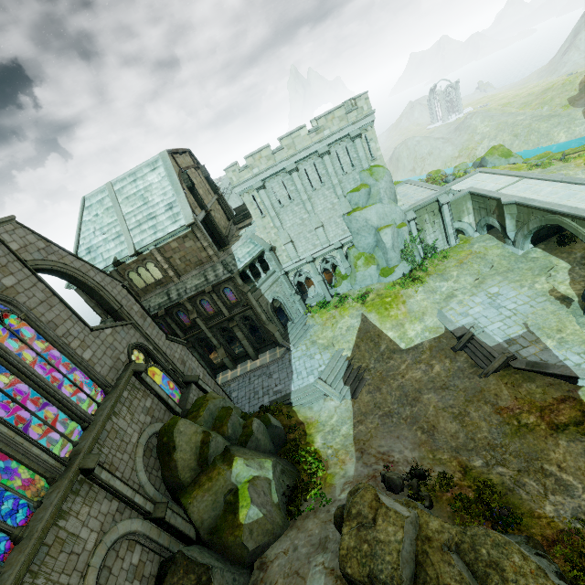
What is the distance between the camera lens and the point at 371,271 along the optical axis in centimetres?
2956

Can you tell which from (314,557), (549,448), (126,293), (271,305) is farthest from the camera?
(271,305)

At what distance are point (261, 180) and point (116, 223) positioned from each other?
45.0 ft

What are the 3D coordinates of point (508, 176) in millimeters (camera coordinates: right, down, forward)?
(20809, -11131, 28156)

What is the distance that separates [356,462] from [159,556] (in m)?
11.0

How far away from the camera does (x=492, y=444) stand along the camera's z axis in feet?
54.4

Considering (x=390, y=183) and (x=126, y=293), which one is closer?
(x=126, y=293)

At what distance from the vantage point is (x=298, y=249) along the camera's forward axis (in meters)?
30.0

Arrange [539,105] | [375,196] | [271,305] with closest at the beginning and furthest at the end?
[375,196], [271,305], [539,105]

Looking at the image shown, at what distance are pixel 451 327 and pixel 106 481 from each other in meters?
23.3

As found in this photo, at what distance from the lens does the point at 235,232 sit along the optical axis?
34.0 meters

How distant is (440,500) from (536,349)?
36.5ft

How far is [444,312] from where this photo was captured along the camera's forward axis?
2438 cm

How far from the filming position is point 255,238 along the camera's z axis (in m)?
29.1

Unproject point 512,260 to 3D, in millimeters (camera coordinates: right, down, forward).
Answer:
(19306, -2769, 25688)

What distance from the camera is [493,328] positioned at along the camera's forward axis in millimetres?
21016

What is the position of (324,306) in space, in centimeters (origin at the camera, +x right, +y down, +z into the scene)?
(344, 155, 3194)

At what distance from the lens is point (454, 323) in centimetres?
2292

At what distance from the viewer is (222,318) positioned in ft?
93.2

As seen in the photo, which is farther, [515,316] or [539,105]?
[539,105]

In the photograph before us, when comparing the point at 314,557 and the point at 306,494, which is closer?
the point at 314,557

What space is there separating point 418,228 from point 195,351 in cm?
2594

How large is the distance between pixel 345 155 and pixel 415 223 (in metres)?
9.83
